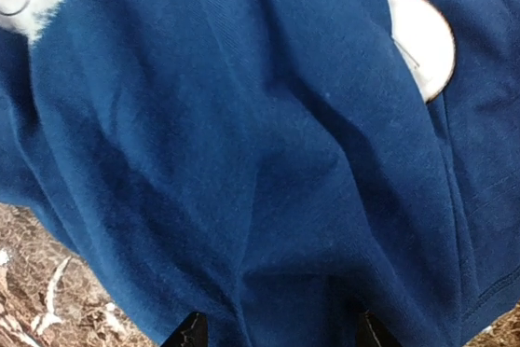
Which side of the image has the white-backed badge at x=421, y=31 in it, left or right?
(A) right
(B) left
(A)
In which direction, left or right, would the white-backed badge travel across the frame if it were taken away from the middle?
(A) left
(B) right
(B)
